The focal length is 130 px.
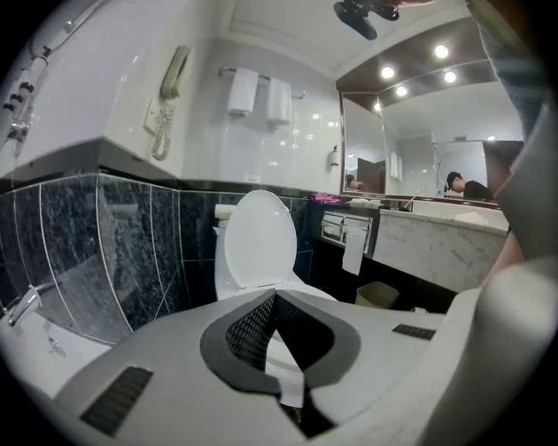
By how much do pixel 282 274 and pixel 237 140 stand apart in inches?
31.43

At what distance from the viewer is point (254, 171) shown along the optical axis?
77.6cm

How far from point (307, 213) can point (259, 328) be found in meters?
0.93

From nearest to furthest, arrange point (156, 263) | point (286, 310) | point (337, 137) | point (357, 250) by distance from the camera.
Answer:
1. point (286, 310)
2. point (156, 263)
3. point (357, 250)
4. point (337, 137)

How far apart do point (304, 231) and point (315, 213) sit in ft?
0.60

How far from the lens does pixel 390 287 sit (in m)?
0.69

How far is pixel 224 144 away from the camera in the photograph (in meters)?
0.68

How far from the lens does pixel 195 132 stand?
23.31 inches

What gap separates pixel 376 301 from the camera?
73.7cm

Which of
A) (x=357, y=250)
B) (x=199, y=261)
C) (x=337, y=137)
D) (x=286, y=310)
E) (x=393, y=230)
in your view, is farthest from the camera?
(x=337, y=137)

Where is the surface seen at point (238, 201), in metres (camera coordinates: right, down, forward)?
(-0.239, -0.129, 0.770)

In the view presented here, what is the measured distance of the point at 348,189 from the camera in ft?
3.54

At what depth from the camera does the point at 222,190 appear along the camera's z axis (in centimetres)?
72.1

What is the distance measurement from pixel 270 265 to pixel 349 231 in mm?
431

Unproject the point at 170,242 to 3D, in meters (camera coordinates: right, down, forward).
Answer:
(-0.491, 0.087, 0.505)

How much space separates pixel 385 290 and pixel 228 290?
96.6 centimetres

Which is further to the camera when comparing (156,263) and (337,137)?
(337,137)

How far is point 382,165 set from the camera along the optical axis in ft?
3.10

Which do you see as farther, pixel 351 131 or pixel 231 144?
pixel 351 131

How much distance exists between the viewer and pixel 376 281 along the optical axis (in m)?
0.77

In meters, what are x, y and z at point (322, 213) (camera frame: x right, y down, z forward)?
(0.277, -0.059, 0.823)

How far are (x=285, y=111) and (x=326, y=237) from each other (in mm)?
824

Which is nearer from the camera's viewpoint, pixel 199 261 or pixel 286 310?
pixel 286 310
